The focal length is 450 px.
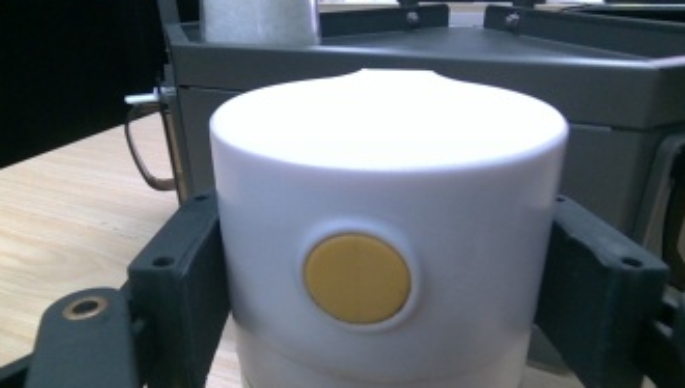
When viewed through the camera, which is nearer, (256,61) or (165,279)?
(165,279)

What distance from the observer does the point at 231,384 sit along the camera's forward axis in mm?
235

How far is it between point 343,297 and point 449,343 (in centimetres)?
1.8

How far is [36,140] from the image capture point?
138.0cm

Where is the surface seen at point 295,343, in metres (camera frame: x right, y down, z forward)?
(-0.007, 0.024, 0.072)

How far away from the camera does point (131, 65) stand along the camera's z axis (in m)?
1.547

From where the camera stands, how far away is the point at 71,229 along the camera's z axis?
383mm

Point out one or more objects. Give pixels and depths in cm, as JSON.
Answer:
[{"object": "white-capped jar", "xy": [414, 175], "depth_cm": 5.7}, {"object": "round yellow button", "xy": [358, 281], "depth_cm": 6.3}]

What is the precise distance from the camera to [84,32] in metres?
1.501

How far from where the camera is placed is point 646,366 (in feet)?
0.231

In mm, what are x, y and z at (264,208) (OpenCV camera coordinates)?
(-11, 2, 66)

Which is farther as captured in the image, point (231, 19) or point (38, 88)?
point (38, 88)

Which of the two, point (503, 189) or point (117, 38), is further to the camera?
point (117, 38)

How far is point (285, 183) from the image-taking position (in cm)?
6.1

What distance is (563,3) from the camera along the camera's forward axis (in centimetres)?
147.8

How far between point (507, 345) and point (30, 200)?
48.8 centimetres

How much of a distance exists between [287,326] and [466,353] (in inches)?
1.11

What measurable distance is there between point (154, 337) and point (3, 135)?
1.533 meters
